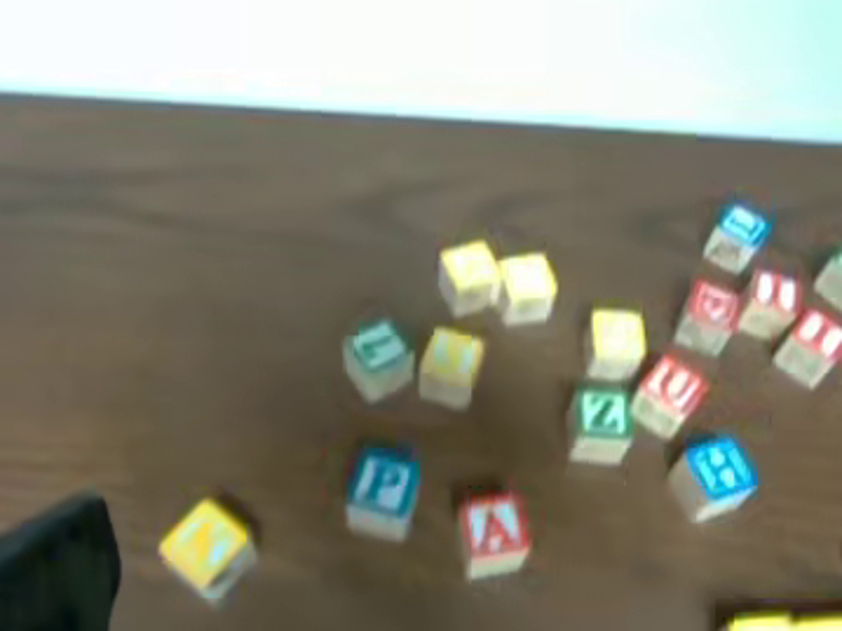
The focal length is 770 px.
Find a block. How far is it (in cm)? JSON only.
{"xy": [491, 528], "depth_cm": 36.9}
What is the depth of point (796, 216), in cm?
56.9
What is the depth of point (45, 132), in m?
0.553
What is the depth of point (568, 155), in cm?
58.7
